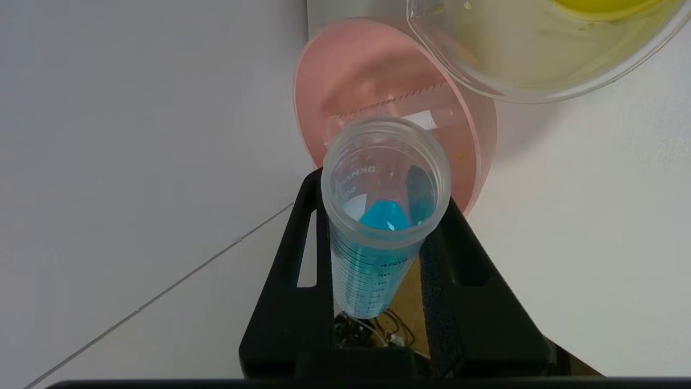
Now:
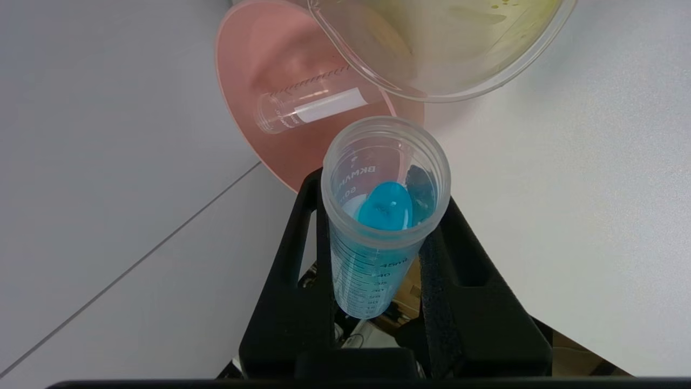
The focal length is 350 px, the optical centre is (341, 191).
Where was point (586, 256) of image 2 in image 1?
[672, 305]
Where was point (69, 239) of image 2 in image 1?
[138, 239]
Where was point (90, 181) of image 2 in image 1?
[165, 187]
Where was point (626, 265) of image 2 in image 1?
out of view
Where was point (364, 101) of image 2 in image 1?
[433, 123]
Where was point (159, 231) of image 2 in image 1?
[214, 244]
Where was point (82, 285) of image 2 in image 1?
[140, 287]
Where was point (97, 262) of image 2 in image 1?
[157, 266]
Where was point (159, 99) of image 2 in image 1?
[234, 118]
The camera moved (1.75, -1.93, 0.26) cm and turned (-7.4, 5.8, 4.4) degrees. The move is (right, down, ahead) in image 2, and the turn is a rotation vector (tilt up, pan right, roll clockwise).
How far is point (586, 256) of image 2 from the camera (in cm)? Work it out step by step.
In image 1: (672, 305)
Lens distortion: small
Corrected for the turn = (672, 305) rotated by (7.4, -5.8, -4.4) degrees = (608, 228)
Shift in y = 228 - 256 = -28 px
Pixels from centre = 228 - 191 = 37 px
Depth = (focal length × move down - pixels from centre × move ahead) / shift = (350 × (-1.93) - 37 × 0.26) / (-28) = (-675.5 - 9.62) / (-28) = -685.12 / (-28) = 24.5 cm
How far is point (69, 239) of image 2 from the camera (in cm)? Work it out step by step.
In image 1: (138, 239)
Lens distortion: small
Corrected for the turn = (138, 239) rotated by (7.4, -5.8, -4.4) degrees = (93, 213)
Shift in y = 213 - 239 = -26 px
Pixels from centre = 213 - 191 = 22 px
Depth = (focal length × move down - pixels from centre × move ahead) / shift = (350 × (-1.93) - 22 × 0.26) / (-26) = (-675.5 - 5.72) / (-26) = -681.22 / (-26) = 26.2 cm
